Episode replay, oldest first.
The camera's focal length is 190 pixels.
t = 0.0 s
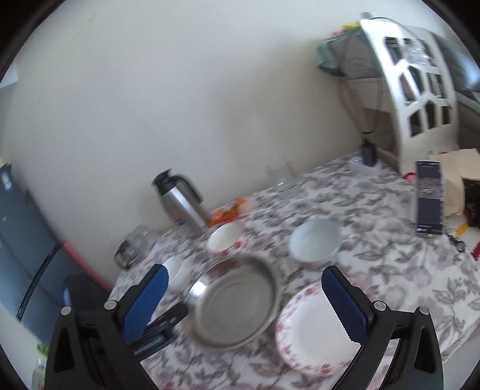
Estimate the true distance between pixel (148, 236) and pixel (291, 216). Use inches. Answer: ~26.5 inches
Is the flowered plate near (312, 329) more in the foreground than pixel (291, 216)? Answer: yes
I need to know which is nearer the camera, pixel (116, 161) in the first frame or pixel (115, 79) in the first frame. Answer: pixel (115, 79) in the first frame
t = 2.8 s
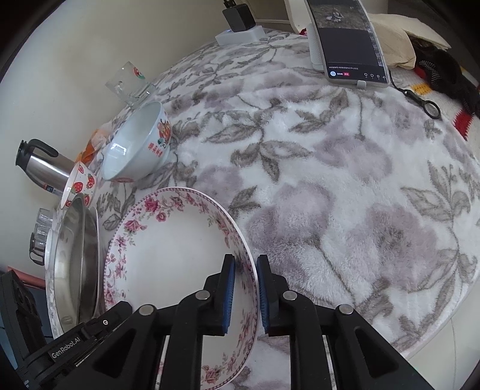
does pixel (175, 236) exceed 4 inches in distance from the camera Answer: yes
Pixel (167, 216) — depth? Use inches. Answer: ~6.5 inches
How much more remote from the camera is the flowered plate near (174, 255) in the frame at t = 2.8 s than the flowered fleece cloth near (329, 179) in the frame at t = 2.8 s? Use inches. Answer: ~1.1 inches
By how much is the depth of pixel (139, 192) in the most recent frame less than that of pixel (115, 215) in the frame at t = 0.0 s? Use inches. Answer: 26.5 inches
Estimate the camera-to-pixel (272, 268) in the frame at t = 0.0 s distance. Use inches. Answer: ~13.6 inches
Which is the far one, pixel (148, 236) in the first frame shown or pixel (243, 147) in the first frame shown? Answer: pixel (148, 236) in the first frame shown
